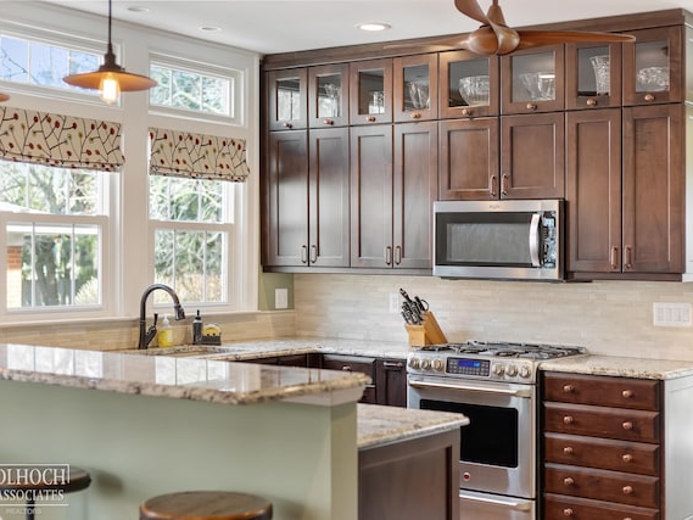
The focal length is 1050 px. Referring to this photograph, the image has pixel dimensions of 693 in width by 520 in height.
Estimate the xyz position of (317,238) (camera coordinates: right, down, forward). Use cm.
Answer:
(-17, -13, 631)

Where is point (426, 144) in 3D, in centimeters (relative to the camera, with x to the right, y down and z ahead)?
(45, -64, 584)

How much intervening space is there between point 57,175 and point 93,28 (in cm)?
79

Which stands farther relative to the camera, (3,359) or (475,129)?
(475,129)

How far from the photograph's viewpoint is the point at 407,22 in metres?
5.49

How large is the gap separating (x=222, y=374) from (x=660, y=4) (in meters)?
3.17

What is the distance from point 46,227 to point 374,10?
1973 mm

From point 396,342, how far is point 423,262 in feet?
2.33

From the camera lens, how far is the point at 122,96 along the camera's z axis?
5.62 metres

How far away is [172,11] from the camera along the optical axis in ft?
17.5

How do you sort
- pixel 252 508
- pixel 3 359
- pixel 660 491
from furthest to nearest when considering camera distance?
pixel 660 491 → pixel 3 359 → pixel 252 508

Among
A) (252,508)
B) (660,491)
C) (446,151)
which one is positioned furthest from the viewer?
(446,151)

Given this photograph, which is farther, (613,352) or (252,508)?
(613,352)

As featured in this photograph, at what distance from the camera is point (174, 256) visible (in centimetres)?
604

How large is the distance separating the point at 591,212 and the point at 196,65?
94.9 inches

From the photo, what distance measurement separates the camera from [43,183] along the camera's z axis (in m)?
5.33

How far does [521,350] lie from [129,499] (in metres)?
2.76

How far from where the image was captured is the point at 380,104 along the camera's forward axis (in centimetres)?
603

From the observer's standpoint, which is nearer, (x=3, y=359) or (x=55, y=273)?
(x=3, y=359)

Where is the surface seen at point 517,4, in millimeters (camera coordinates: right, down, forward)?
(815, -1223, 5031)

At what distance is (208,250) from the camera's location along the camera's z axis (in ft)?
20.6

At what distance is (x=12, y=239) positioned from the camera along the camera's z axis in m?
5.17

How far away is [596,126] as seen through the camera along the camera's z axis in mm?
5290
